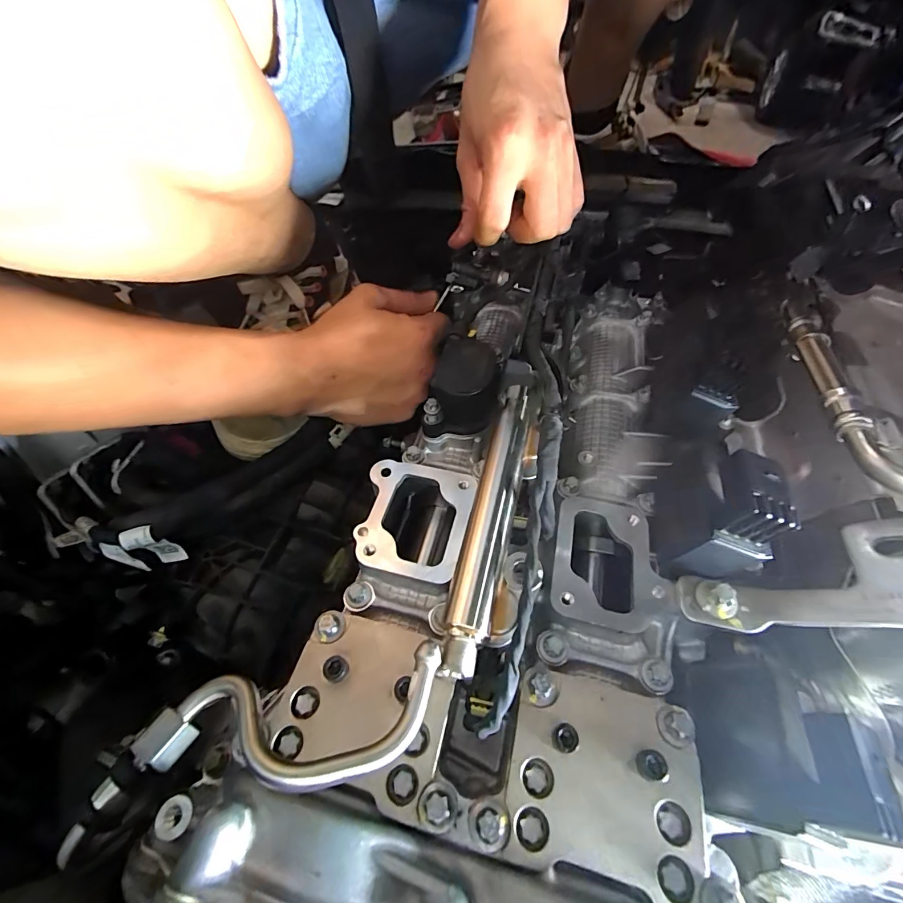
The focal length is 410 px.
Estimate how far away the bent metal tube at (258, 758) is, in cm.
15.1
